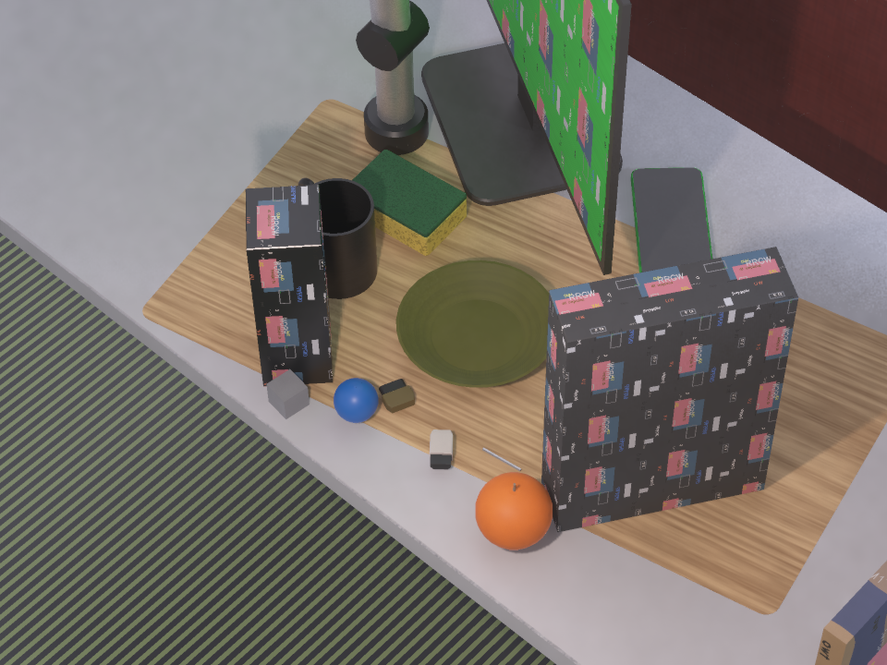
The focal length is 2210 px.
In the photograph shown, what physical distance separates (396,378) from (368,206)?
6.86 inches

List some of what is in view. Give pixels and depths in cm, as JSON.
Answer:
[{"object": "plug", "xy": [396, 395], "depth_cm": 211.8}, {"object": "box", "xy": [664, 386], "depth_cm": 189.1}]

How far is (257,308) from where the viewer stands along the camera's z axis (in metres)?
2.045

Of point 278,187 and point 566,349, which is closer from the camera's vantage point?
point 566,349

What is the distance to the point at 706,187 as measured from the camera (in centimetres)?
229.6

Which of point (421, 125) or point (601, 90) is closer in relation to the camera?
point (601, 90)

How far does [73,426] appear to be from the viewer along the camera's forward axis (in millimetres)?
2872

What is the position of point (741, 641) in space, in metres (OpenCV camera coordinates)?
(0.264, 0.274, 1.959)

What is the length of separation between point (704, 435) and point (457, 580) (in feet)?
0.863

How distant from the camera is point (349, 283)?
2.191m

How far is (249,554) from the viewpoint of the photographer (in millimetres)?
2747

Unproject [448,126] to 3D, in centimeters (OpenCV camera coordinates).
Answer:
(0.5, -21.9, 234.0)

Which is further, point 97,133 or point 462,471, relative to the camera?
point 97,133

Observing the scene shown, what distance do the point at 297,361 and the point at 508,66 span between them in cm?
47.3

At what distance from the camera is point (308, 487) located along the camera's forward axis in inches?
110.57

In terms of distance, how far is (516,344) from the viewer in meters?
2.164

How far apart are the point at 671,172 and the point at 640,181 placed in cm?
3.5

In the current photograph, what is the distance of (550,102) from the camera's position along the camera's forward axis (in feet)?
7.161
